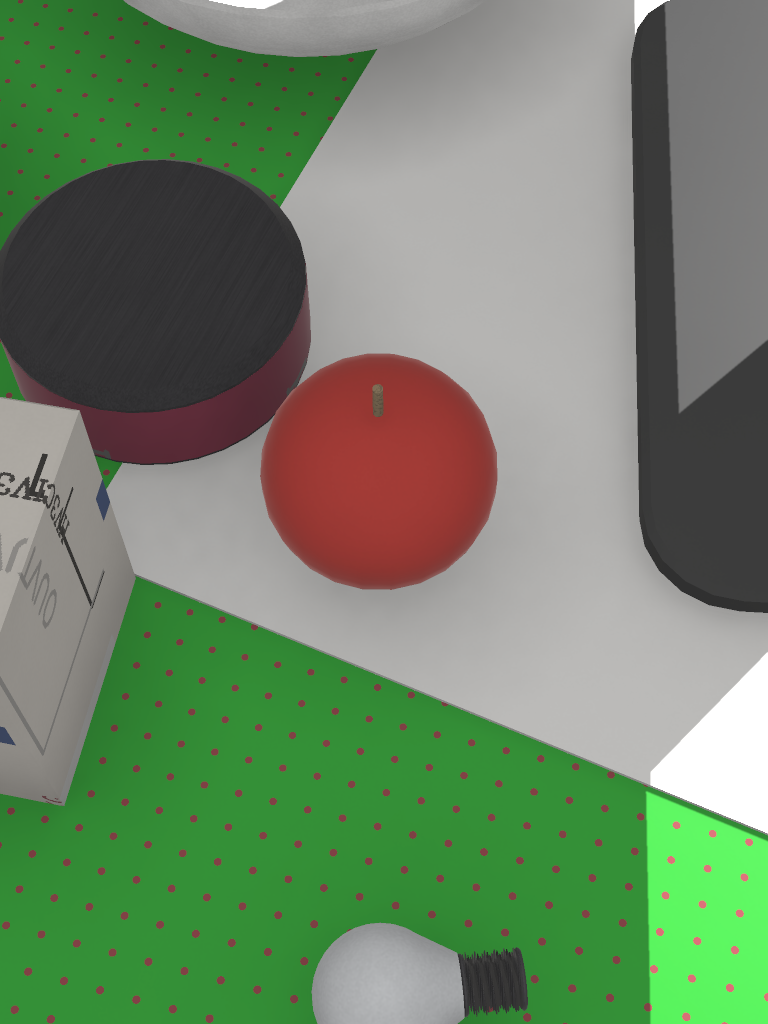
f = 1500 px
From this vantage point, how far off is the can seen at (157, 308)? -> It's about 39.5 centimeters away.
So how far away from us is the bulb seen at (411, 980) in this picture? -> The camera is 31.8 centimeters from the bulb seen at (411, 980).
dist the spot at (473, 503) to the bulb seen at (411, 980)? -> Best guess: 11.1 centimeters.
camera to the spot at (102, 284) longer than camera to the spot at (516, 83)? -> no
